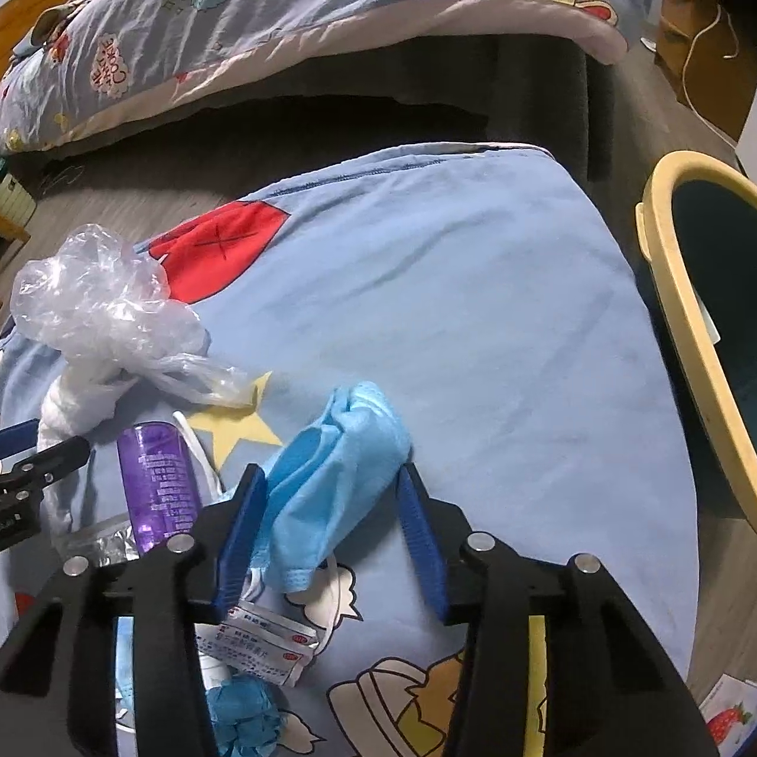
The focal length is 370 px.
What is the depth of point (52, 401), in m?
0.169
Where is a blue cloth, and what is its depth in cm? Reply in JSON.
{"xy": [330, 476], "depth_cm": 10.8}
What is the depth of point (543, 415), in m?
0.127
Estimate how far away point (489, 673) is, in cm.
4.1
